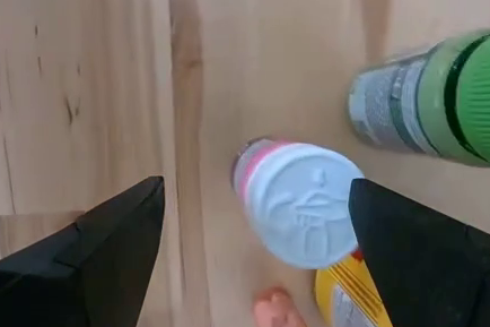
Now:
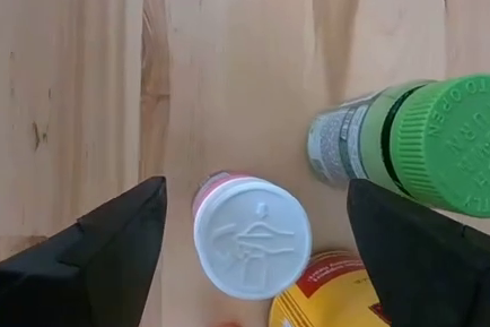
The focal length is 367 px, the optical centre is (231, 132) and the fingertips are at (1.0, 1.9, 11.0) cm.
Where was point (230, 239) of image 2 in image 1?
[287, 209]
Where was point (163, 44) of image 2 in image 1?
[191, 6]
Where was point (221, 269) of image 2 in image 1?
[280, 239]
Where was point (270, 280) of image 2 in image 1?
[331, 247]
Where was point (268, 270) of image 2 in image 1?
[328, 238]
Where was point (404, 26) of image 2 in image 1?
out of view
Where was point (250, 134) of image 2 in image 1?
[287, 97]
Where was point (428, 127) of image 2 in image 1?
out of view
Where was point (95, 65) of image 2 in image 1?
[122, 34]
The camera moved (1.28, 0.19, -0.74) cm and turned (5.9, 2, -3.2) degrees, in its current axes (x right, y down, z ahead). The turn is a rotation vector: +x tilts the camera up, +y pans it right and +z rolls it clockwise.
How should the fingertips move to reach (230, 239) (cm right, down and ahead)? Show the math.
Same point in image 1: (287, 209)
Lens distortion: small
Without the rotation = (287, 209) rotated by (-5.9, -2, 3.2) degrees = (270, 252)
Shift in x = 270 - 230 = 40 px
Pixels from centre = 270 - 231 = 39 px
Depth = (focal length × move right - pixels from centre × move ahead) / shift = (367 × 1.28 - 39 × (-0.74)) / 40 = (469.76 - (-28.86)) / 40 = 498.62 / 40 = 12.5 cm
Right of the camera = (x - centre x) × depth / focal length = (230 - 231) × 12.5 / 367 = 0.0 cm
Down from the camera = (y - centre y) × depth / focal length = (239 - 132) × 12.5 / 367 = 3.6 cm
From the fingertips = (right, down, depth) - fingertips = (0.0, 3.6, 12.5) - (1.0, 1.9, 11.0) = (-1.0, 1.7, 1.5) cm
Would the fingertips close on that exact spot? no
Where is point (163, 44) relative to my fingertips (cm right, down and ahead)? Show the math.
Same point in image 1: (191, 6)
Lens distortion: small
Without the rotation = (191, 6) rotated by (-5.9, -2, 3.2) degrees = (185, 44)
Shift in x = 185 - 163 = 22 px
Pixels from centre = 185 - 231 = -46 px
Depth = (focal length × move right - pixels from centre × move ahead) / shift = (367 × 1.28 - (-46) × (-0.74)) / 22 = (469.76 - 34.04) / 22 = 435.72 / 22 = 19.8 cm
Right of the camera = (x - centre x) × depth / focal length = (163 - 231) × 19.8 / 367 = -3.7 cm
Down from the camera = (y - centre y) × depth / focal length = (44 - 132) × 19.8 / 367 = -4.7 cm
From the fingertips = (right, down, depth) - fingertips = (-3.7, -4.7, 19.8) - (1.0, 1.9, 11.0) = (-4.7, -6.6, 8.8) cm
Would the fingertips close on that exact spot? no
